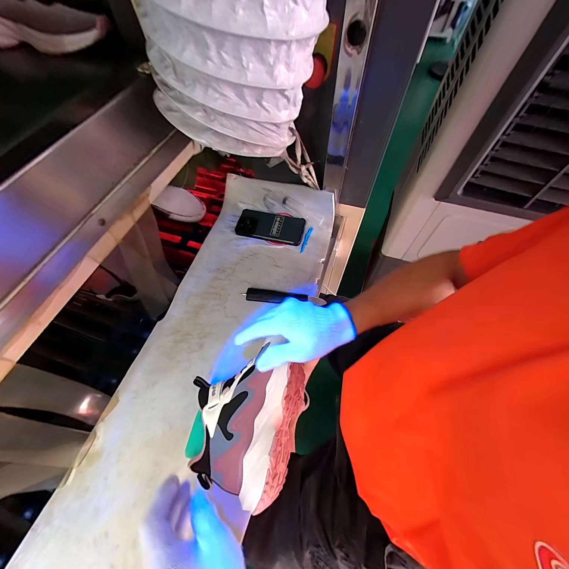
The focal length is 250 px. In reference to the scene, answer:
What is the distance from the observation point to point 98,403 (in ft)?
1.556

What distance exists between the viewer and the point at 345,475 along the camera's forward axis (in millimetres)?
475

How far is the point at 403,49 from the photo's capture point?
47.6cm

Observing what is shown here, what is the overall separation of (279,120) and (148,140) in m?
0.386

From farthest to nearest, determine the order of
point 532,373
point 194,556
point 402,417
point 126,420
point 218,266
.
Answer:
point 218,266 → point 126,420 → point 402,417 → point 194,556 → point 532,373

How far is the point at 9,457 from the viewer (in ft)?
1.037

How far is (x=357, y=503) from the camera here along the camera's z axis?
447 millimetres

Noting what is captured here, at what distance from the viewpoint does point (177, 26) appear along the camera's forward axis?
255 mm

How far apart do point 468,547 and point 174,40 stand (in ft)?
1.924

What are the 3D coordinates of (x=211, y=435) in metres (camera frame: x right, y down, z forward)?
(-0.106, 0.221, 0.363)

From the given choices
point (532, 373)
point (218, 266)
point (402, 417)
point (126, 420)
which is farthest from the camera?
point (218, 266)

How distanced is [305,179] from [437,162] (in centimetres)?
33.6

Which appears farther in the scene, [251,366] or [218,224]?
[218,224]

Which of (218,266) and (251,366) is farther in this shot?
(218,266)

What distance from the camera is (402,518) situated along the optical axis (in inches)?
13.99

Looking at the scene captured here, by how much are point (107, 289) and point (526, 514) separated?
2.199ft

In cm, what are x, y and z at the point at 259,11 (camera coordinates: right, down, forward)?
(-2.3, -25.7, 23.2)

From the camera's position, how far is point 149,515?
0.933ft

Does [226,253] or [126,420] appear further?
[226,253]

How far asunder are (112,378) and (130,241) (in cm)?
30.1

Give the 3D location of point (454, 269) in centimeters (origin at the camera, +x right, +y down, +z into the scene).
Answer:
(27.2, -2.5, 39.4)

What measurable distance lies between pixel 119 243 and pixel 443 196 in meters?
0.709

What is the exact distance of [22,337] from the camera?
0.971 feet
